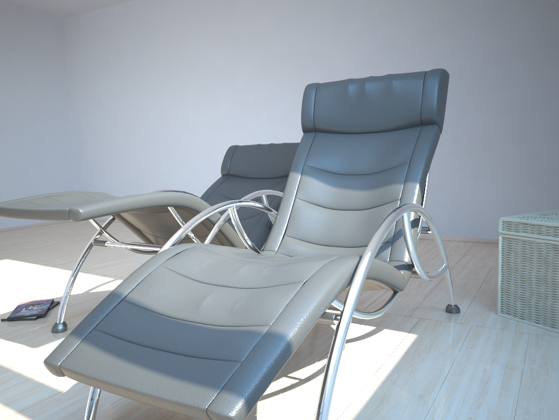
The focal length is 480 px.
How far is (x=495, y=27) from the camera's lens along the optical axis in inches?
167

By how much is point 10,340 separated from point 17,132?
4938 millimetres

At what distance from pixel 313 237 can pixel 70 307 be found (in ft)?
5.35

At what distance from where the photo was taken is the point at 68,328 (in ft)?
8.30

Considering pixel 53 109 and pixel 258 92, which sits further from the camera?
pixel 53 109

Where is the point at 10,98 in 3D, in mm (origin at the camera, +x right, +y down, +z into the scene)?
(-3547, -1470, 6374)

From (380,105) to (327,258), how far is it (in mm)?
1197

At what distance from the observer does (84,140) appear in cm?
709

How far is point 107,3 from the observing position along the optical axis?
6401 millimetres

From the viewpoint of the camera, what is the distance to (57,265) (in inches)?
162

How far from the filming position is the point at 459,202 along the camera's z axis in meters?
4.55

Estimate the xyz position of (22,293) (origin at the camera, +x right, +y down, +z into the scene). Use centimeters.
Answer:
(-172, 56, 324)

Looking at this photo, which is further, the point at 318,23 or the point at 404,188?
the point at 318,23

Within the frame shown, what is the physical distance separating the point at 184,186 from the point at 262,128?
1384mm

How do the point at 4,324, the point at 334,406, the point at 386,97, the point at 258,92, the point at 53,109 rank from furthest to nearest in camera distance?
the point at 53,109 > the point at 258,92 > the point at 4,324 > the point at 386,97 > the point at 334,406

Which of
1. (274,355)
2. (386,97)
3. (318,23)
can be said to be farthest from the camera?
(318,23)

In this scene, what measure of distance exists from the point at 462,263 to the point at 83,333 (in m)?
3.04

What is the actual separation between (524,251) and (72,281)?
7.54 feet

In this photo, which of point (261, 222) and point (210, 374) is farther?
point (261, 222)

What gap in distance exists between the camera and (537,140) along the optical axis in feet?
13.7

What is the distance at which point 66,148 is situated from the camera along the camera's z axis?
7123 millimetres

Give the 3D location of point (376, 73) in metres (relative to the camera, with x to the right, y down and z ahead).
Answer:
(0.96, -1.35, 4.82)

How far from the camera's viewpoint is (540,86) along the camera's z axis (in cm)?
412
